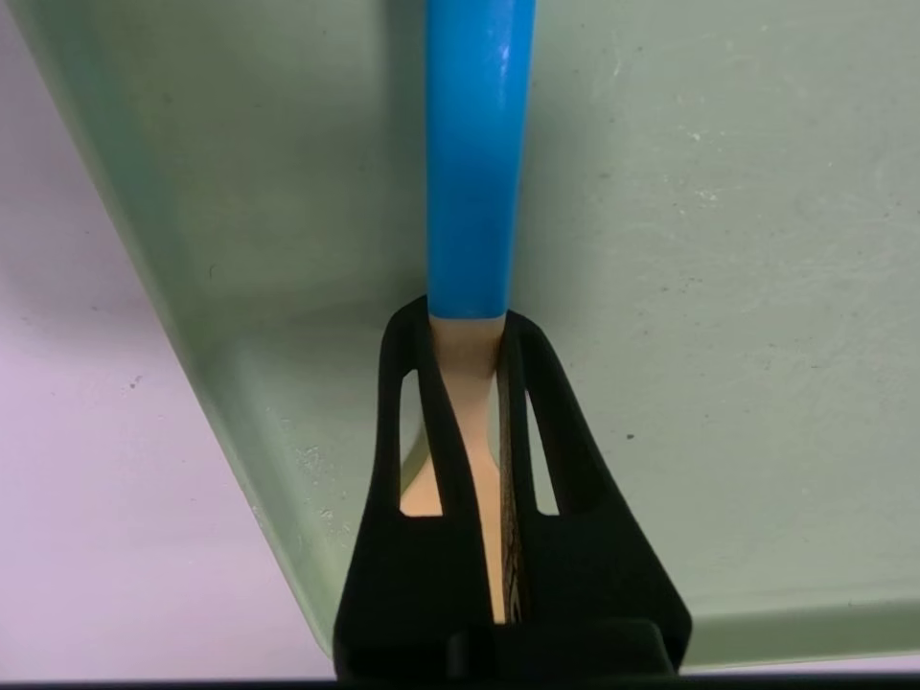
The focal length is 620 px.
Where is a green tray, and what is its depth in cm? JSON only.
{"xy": [774, 233], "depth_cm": 11.6}
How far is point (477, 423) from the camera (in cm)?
12.4
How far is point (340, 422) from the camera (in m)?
0.143
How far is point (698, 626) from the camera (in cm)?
18.8
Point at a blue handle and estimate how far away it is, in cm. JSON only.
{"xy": [480, 30], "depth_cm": 8.0}
